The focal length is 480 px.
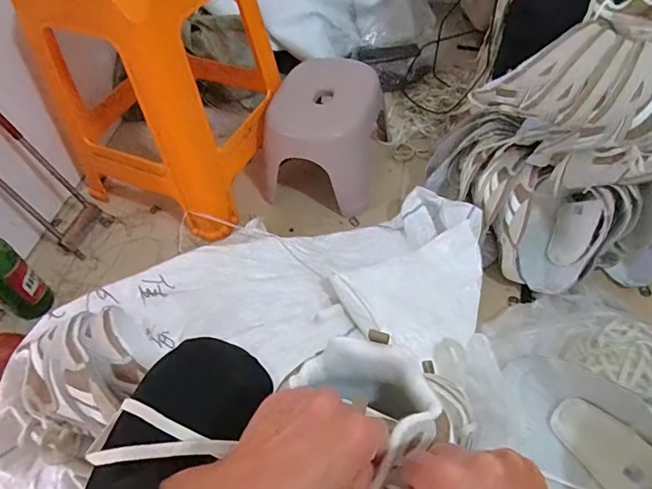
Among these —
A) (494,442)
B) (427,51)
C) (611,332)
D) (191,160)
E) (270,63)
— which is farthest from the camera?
(427,51)

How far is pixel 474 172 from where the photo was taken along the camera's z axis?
88.7 cm

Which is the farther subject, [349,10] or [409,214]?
[349,10]

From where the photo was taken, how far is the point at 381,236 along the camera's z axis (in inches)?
36.52

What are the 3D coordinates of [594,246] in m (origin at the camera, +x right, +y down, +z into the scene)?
(0.448, 0.003, 0.801)

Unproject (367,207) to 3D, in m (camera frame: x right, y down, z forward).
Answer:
(0.087, -0.077, 0.998)

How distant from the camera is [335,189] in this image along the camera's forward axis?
96.8cm

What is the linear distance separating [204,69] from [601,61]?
3.009 ft

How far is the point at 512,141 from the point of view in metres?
0.827

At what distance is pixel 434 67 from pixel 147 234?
81.1 centimetres

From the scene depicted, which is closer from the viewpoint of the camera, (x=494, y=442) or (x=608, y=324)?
(x=494, y=442)

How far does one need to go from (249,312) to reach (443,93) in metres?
0.745

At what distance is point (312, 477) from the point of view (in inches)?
9.00

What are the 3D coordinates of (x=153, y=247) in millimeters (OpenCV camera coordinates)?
(-347, 6, 969)

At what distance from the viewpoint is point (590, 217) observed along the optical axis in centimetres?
83.2

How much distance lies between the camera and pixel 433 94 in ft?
3.869

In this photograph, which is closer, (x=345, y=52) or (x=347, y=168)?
(x=347, y=168)

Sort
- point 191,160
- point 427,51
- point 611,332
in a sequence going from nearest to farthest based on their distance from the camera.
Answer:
point 611,332, point 191,160, point 427,51

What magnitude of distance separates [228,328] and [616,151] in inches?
25.68

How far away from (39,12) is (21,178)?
32.5cm

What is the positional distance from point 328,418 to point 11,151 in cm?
95.0

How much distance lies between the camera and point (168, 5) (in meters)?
0.720

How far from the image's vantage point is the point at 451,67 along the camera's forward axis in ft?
4.046
